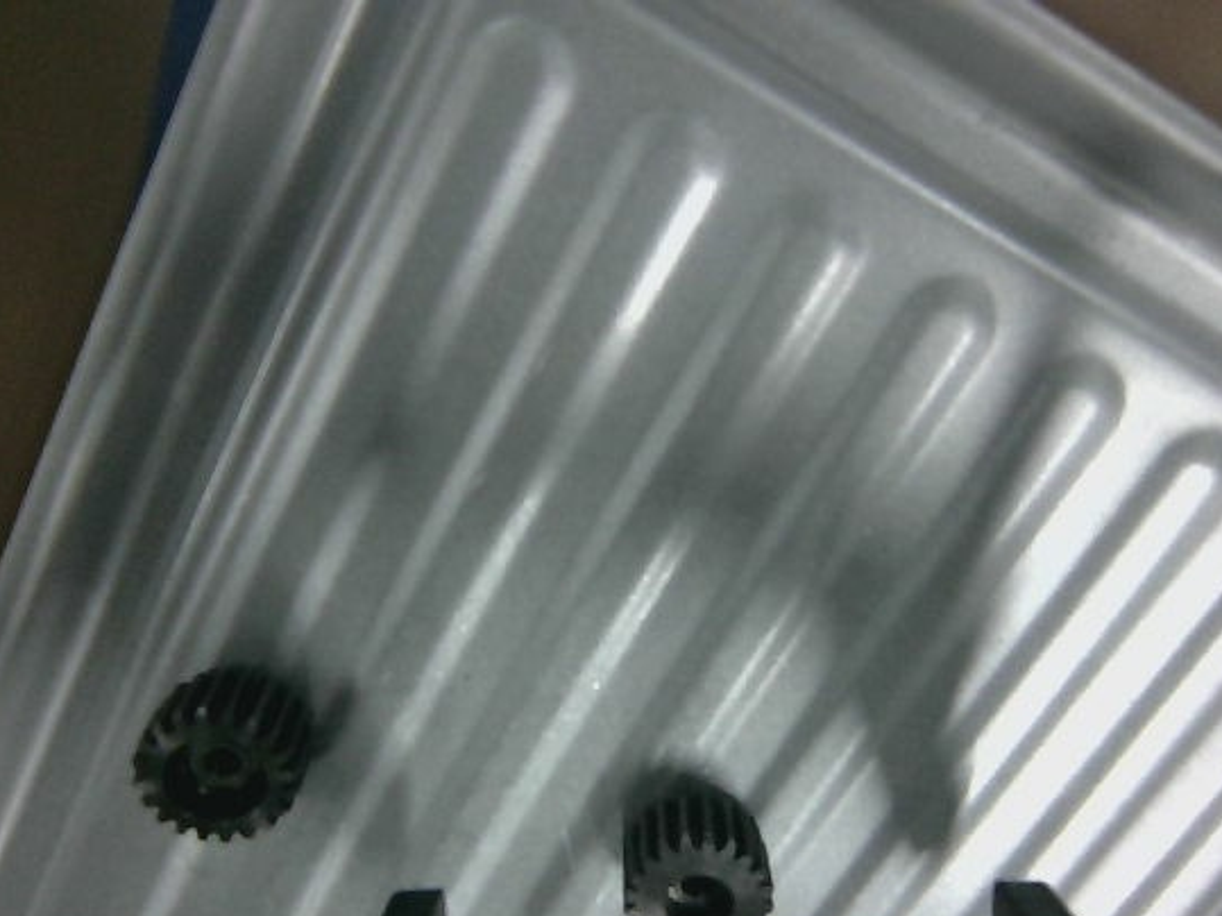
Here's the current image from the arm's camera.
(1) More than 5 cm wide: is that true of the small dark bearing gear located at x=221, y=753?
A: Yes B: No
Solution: B
